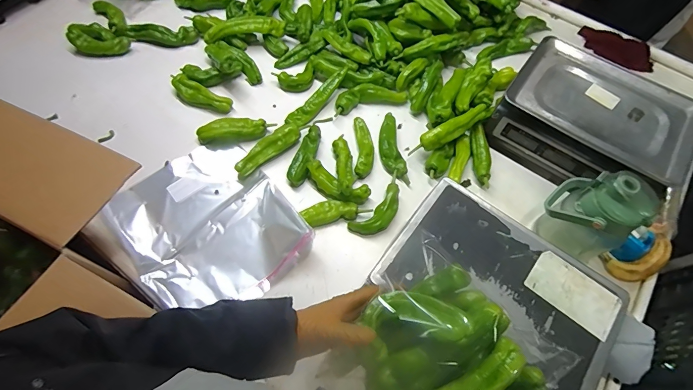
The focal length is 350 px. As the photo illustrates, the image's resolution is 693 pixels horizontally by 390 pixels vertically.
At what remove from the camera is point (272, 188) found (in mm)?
679

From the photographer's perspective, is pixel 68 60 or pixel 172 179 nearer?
pixel 172 179

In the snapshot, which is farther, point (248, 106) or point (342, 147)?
point (248, 106)

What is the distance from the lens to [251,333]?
37.2 centimetres

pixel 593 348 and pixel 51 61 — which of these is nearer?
pixel 593 348

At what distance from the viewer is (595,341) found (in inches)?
19.62

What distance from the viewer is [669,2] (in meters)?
0.934

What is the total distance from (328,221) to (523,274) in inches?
13.26

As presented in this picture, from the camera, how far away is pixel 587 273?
544 mm

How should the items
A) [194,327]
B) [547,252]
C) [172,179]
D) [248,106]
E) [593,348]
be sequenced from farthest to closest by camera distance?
[248,106]
[172,179]
[547,252]
[593,348]
[194,327]

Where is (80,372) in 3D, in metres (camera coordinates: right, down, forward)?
(-0.193, 0.128, 0.255)

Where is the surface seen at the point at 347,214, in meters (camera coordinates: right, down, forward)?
(0.002, 0.038, 0.664)

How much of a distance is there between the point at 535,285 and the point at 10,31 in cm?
128.0

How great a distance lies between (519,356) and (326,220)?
0.392 metres

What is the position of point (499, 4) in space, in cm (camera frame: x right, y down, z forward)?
(36.0, -44.7, 82.7)

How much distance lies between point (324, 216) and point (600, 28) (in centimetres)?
89.6

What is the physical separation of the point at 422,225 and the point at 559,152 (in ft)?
1.132

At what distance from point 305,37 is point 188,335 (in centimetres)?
68.8

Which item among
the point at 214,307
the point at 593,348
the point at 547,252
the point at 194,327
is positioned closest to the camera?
the point at 194,327

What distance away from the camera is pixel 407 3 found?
2.520 ft

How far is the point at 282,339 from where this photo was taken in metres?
0.376

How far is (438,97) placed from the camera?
76.1 centimetres

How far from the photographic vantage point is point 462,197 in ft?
1.935
